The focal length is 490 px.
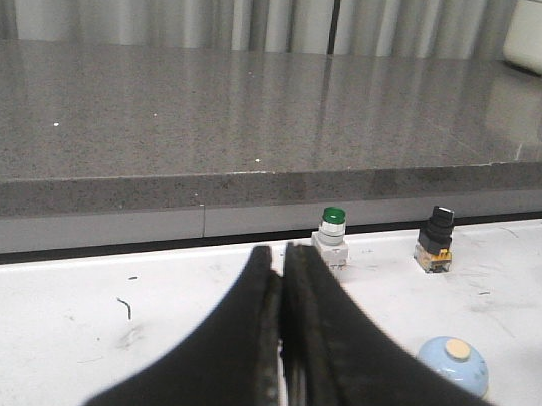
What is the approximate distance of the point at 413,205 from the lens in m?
0.643

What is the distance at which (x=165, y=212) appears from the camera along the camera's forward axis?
554 millimetres

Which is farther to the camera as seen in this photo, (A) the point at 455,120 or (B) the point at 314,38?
(B) the point at 314,38

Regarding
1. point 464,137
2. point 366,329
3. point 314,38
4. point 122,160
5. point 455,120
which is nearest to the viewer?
point 366,329

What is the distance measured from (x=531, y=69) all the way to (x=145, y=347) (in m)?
1.110

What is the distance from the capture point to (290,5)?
1.119m

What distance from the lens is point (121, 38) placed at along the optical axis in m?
1.051

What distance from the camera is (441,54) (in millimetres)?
1287

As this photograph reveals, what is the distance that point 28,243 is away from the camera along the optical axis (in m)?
0.531

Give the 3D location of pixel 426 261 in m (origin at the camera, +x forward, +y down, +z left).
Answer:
(0.572, 0.067, -0.180)

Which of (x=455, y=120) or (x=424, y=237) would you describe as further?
(x=455, y=120)

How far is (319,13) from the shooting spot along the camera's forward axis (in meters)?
1.129

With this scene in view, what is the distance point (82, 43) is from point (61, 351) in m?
0.778

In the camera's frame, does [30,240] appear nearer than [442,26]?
Yes

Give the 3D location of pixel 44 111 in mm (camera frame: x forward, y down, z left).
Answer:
(659, -121, 299)

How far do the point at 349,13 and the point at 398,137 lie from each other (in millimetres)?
585

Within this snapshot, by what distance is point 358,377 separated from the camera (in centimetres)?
6.8

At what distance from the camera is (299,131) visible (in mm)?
677

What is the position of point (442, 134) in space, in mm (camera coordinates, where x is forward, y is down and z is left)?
(715, -101, -253)

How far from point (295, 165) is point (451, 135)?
28.1 cm

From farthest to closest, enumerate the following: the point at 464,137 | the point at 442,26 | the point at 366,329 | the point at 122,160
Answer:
1. the point at 442,26
2. the point at 464,137
3. the point at 122,160
4. the point at 366,329

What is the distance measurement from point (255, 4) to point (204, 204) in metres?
0.720

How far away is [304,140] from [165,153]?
185 mm
